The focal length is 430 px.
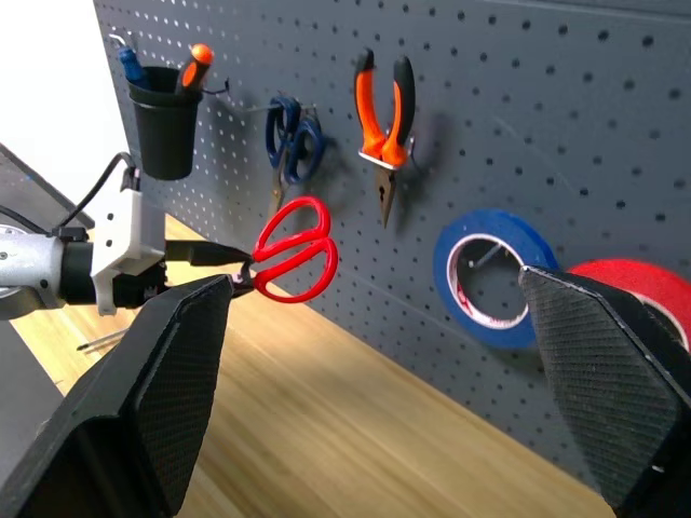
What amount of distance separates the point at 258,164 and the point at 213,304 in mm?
474

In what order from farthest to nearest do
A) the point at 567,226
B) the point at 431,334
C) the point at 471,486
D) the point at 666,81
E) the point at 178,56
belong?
1. the point at 178,56
2. the point at 431,334
3. the point at 471,486
4. the point at 567,226
5. the point at 666,81

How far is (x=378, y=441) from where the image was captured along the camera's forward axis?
1.402 ft

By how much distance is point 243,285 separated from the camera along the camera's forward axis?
16.05 inches

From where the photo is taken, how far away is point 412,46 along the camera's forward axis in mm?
340

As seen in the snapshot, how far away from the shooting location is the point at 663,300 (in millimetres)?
282

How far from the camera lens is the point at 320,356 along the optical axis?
513 mm

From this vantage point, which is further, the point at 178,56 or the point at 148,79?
the point at 178,56

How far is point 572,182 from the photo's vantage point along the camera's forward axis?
305 millimetres

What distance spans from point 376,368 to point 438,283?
6.42 inches

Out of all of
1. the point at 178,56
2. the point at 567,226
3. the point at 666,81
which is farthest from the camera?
the point at 178,56

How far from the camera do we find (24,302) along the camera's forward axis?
1.011 feet

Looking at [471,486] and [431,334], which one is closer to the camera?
[471,486]

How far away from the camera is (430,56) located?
0.334 m

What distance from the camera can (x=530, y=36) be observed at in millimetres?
284

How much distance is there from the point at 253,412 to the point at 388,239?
0.232m

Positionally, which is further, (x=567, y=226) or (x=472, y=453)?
(x=472, y=453)

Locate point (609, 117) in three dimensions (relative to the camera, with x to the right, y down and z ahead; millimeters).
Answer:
(174, -92, 274)

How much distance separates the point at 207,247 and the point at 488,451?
342 mm

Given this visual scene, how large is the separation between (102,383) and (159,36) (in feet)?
2.073

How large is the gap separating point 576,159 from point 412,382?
0.296 meters

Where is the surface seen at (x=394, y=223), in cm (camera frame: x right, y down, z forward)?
(5.4, -3.5, 43.3)

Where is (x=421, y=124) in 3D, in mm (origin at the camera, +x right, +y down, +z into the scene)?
(69, -115, 364)
